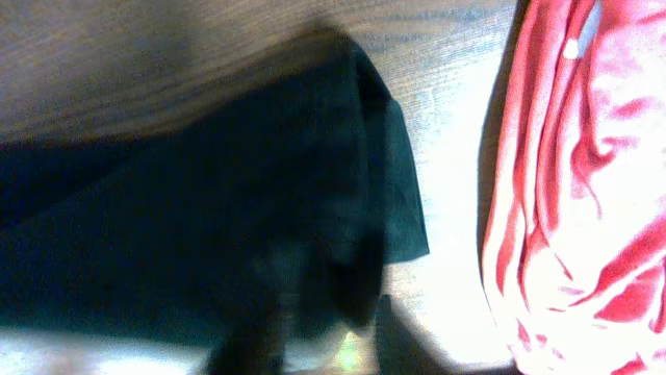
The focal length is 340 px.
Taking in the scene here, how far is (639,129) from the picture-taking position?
0.564 ft

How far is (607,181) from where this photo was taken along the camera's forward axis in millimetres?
184

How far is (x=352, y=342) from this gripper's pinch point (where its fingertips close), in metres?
0.253

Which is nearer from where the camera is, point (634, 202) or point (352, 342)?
point (634, 202)

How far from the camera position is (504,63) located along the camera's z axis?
0.185 m

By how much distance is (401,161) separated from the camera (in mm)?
209

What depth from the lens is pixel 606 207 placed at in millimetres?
193

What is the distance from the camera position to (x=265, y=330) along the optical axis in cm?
6.9

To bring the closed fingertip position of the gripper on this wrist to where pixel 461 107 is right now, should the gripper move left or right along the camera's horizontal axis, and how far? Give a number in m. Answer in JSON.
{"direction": "right", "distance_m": 0.078}

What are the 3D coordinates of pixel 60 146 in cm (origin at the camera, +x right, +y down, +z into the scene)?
(-19.3, -2.9, 24.0)

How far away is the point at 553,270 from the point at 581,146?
0.091m

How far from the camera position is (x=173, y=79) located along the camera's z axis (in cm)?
20.8

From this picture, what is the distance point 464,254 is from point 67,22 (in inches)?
11.90

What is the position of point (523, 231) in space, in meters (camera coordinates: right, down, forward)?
(0.130, 0.030, 0.225)

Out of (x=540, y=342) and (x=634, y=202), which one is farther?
(x=540, y=342)

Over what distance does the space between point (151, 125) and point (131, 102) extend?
0.059 feet

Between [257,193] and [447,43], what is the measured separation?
13.9 cm

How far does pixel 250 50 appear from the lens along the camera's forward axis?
195mm

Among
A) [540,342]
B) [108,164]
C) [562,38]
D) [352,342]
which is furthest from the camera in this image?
[352,342]

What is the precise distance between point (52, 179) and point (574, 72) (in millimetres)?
346

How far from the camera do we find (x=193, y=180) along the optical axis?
0.720 ft

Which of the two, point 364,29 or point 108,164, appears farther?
point 108,164

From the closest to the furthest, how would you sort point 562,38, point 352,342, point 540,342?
point 562,38 < point 540,342 < point 352,342

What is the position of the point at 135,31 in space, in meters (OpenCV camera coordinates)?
(-0.114, -0.091, 0.196)

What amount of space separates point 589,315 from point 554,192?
119mm

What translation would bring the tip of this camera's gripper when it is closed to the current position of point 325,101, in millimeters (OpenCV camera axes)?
(-3, -83, 96)

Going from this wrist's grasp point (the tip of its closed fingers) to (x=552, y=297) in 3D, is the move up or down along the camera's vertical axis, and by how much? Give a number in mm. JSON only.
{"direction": "down", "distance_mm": 44}
